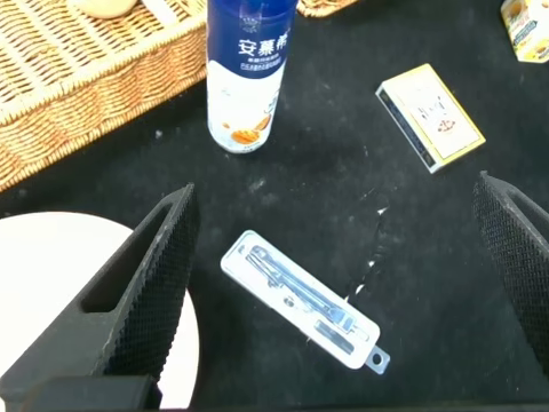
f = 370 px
> Guess how far the case is from the lens. Use centimeters. Tell me briefly.
Estimated at 26.7 centimeters.
> Please work out how wide the case is. Use centimeters. Tell me briefly.
Roughly 3.6 centimeters.
> What's the span of the case along its longest direction? Use centimeters. Tell me briefly.
Around 12.6 centimeters, longest side.
